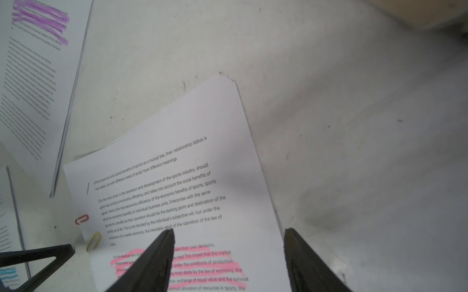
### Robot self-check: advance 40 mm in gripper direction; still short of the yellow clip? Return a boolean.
true

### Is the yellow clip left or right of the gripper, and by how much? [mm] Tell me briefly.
It's 148 mm left.

